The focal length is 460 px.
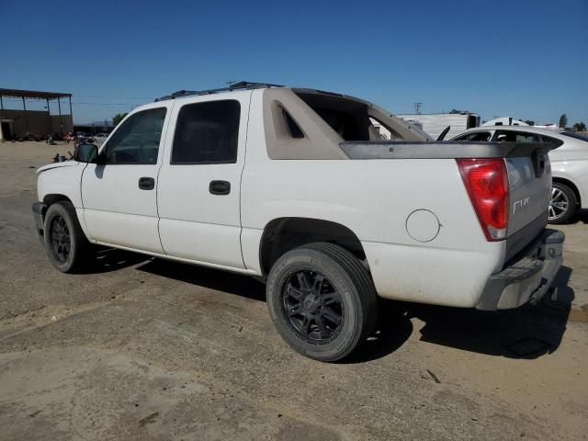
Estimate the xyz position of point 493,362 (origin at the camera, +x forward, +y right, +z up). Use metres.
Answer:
(3.20, 1.40, -1.00)

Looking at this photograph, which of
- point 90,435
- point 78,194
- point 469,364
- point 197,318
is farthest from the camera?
point 78,194

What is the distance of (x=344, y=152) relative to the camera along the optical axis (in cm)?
299

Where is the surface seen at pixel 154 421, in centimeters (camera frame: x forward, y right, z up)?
(256, -78, -113)

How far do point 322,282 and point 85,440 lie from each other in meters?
1.68

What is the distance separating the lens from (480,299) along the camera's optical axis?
8.65ft

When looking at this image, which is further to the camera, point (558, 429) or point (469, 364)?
point (469, 364)

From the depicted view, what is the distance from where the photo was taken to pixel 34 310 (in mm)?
4215

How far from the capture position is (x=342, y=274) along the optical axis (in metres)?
2.99

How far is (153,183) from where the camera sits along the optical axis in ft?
13.3

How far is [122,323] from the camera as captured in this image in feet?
12.7

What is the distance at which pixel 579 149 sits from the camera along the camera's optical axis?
24.6 feet

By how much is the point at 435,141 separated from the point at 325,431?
179 cm

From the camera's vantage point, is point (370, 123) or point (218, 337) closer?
point (218, 337)

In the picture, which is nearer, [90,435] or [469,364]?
[90,435]

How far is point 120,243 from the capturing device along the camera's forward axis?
455 centimetres

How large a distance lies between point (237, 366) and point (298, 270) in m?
0.78

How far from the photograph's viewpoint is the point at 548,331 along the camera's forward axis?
3682 mm

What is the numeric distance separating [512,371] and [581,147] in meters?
5.95

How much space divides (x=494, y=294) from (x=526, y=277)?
0.81 feet

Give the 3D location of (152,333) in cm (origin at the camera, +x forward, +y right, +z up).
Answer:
(371, -115, -92)

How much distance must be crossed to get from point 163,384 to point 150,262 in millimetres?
2997

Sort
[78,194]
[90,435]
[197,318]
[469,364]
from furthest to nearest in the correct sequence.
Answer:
1. [78,194]
2. [197,318]
3. [469,364]
4. [90,435]
